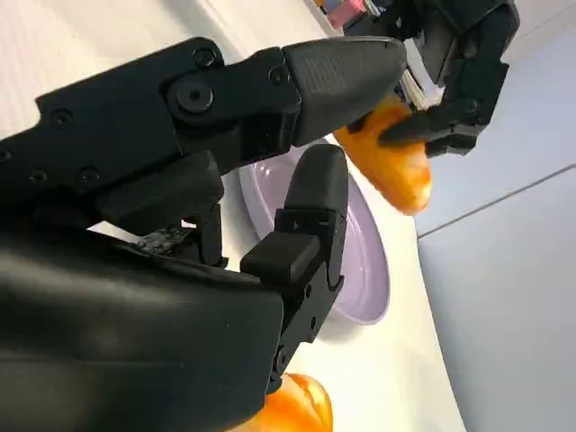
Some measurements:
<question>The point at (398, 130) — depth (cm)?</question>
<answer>19.9</answer>
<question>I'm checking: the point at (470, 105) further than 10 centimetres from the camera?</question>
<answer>Yes</answer>
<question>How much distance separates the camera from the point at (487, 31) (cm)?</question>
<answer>18.8</answer>
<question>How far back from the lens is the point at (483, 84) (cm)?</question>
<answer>18.9</answer>
